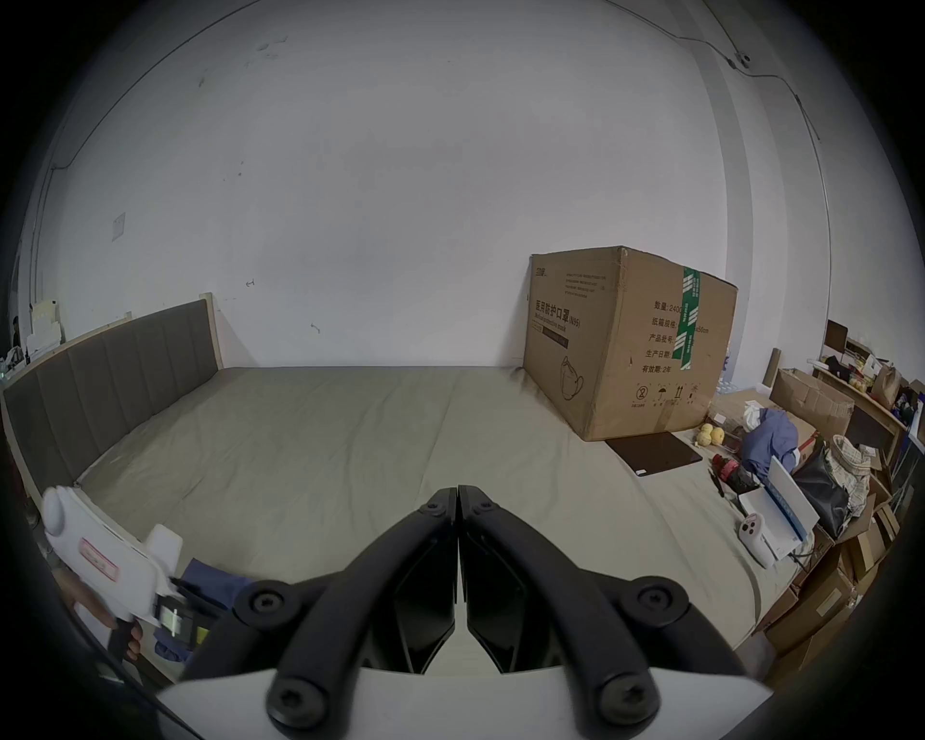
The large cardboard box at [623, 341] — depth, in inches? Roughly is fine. ~23 inches
